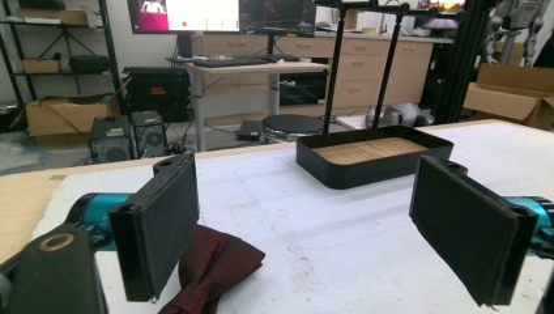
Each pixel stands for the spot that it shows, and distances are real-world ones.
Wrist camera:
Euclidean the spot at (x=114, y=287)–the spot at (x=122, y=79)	2.7 metres
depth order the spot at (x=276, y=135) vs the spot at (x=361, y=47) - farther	the spot at (x=361, y=47)
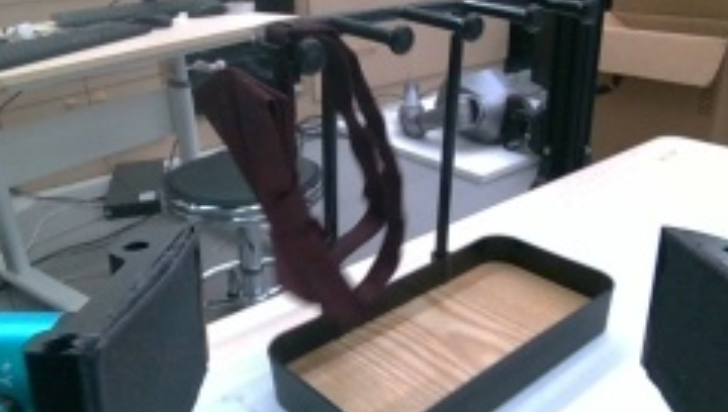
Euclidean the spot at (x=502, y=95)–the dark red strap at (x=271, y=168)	2.4 metres
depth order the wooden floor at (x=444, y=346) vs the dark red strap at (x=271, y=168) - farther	the wooden floor
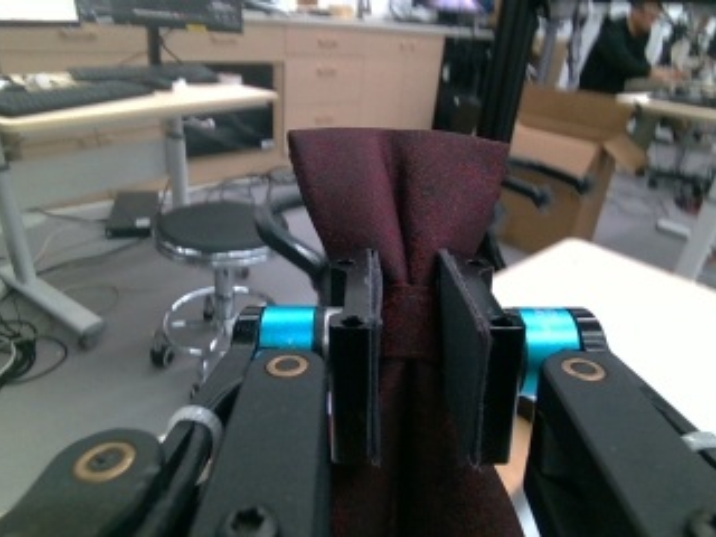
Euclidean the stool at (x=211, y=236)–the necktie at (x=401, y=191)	1.0 metres
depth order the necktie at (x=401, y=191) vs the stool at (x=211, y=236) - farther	the stool
